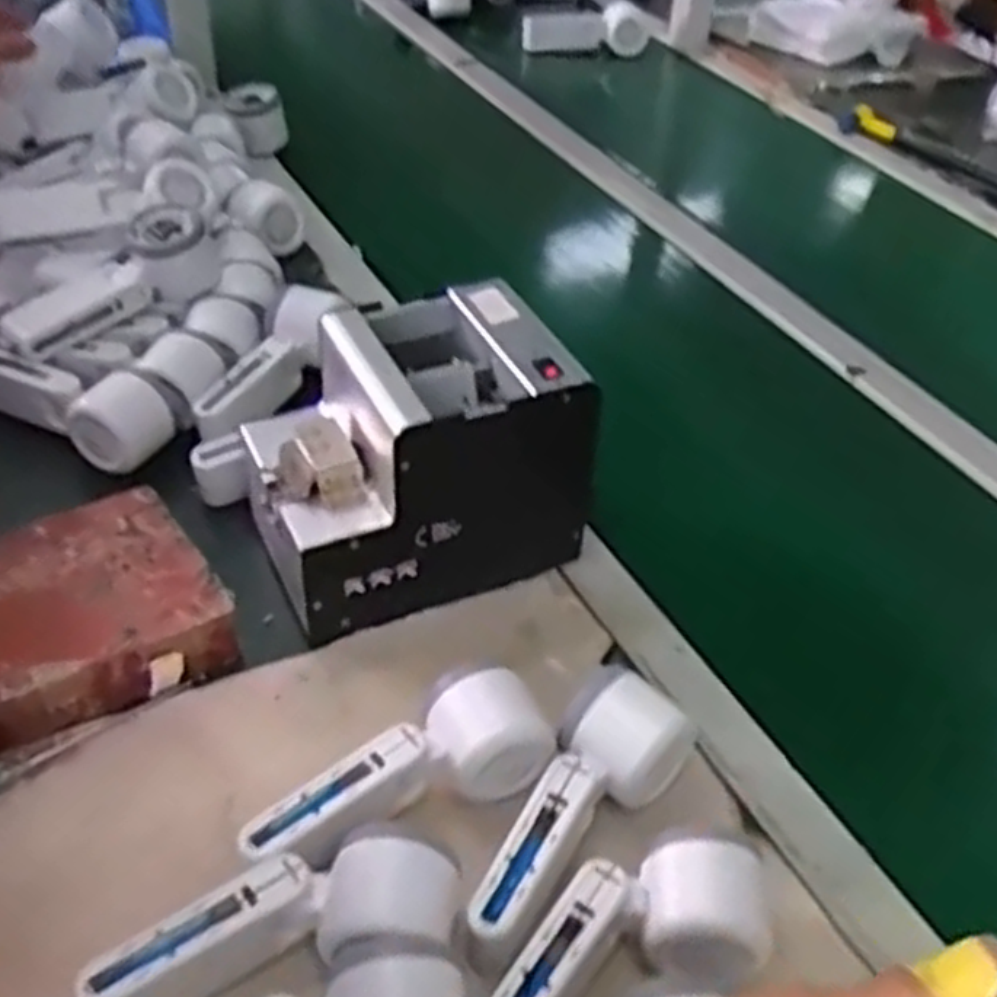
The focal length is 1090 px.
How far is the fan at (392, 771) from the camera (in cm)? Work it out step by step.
Edge pixels: (251, 862), (518, 676)
Real size ~ 16.6 cm
Apparent size = sqrt((518 - 251)**2 + (862 - 676)**2) = 325 px
Distance = focal length * real size / apparent size = 1090 * 16.6 / 325 = 55.7 cm
